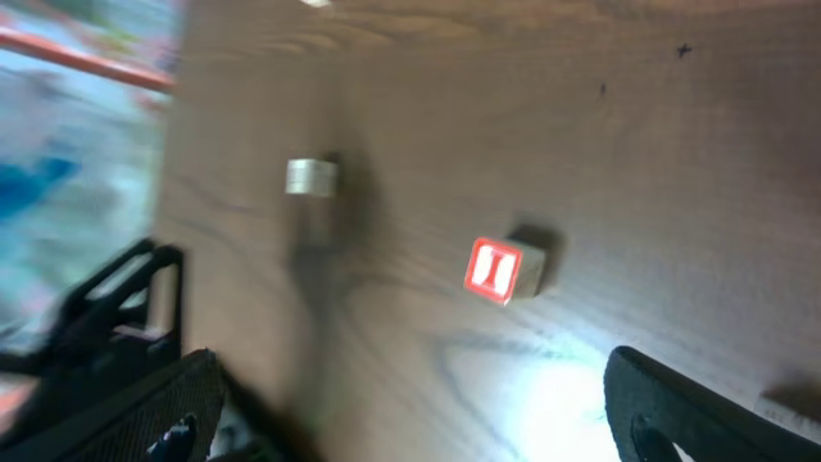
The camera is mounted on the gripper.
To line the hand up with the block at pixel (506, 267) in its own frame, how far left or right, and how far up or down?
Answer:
right 5.2 cm, down 3.9 cm
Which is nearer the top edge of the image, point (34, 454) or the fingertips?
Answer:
the fingertips
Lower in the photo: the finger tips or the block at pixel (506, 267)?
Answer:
the finger tips
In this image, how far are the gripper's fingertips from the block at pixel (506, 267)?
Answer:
13.8 cm
